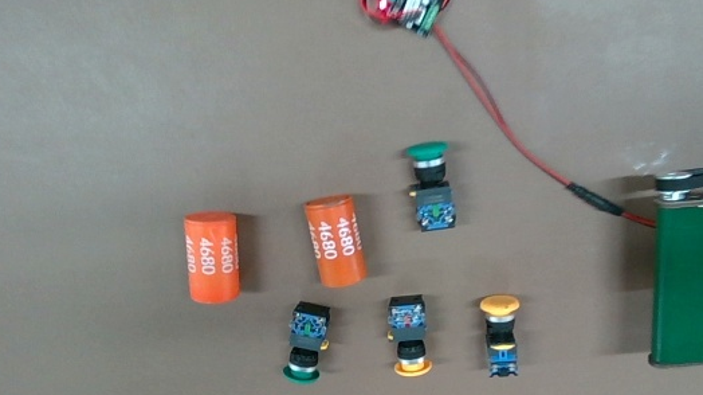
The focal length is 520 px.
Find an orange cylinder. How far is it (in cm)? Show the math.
Location: (334, 235)
Endpoints: (327, 196), (345, 285)
Span in pixels = √((345 − 327)² + (285 − 196)²) = 91 px
Physical span ≈ 8.4 cm
Distance = focal length × physical span / span in pixels = 520 × 8.4 / 91 = 48.0 cm
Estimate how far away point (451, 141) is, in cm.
48.8
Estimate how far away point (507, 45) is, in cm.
46.0
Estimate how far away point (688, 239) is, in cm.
44.7
